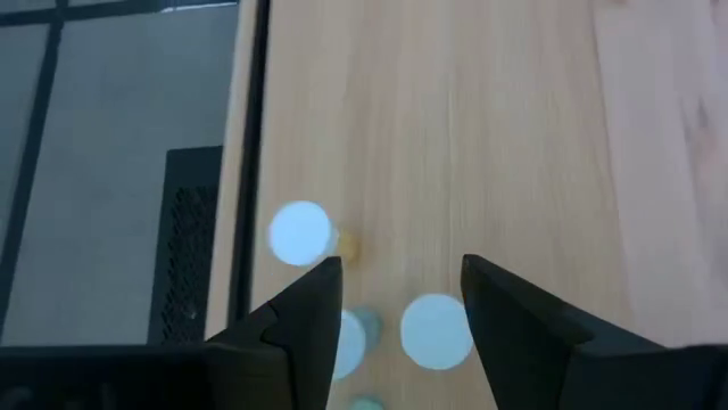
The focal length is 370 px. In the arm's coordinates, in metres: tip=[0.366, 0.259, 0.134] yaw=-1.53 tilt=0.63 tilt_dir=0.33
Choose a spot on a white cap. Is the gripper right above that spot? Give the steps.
White cap: pixel (436, 336)
Where the gripper would land: (422, 286)
Error right in the picture: about 0.009 m
Error up in the picture: about -0.020 m
Picture right, in the arm's axes = (cos(yaw), sin(yaw)) = (cos(-1.53), sin(-1.53)) = (0.041, -0.999)
Picture up, in the arm's axes = (-sin(yaw), cos(yaw)) = (0.999, 0.041)
Move = error right * picture right + error up * picture up = 0.009 * (0.041, -0.999) + (-0.020) * (0.999, 0.041) = (-0.020, -0.010) m
Target = tip + move = (0.366, 0.259) + (-0.020, -0.010) = (0.346, 0.249) m
Distance to move = sqrt((-0.020)^2 + (-0.010)^2) = 0.022 m
Lined up (within 0.02 m)? 0.022 >= 0.02, so no
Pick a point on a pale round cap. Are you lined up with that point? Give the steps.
Pale round cap: pixel (353, 335)
Where the gripper would land: (422, 286)
Error right in the picture: about -0.022 m
Error up in the picture: about -0.020 m
Picture right, in the arm's axes = (cos(yaw), sin(yaw)) = (cos(-1.53), sin(-1.53)) = (0.041, -0.999)
Picture up, in the arm's axes = (-sin(yaw), cos(yaw)) = (0.999, 0.041)
Move = error right * picture right + error up * picture up = -0.022 * (0.041, -0.999) + (-0.020) * (0.999, 0.041) = (-0.021, 0.021) m
Target = tip + move = (0.366, 0.259) + (-0.021, 0.021) = (0.345, 0.280) m
Distance to move = sqrt((-0.021)^2 + 0.021^2) = 0.030 m
Lined up (within 0.02 m)? 0.030 >= 0.02, so no
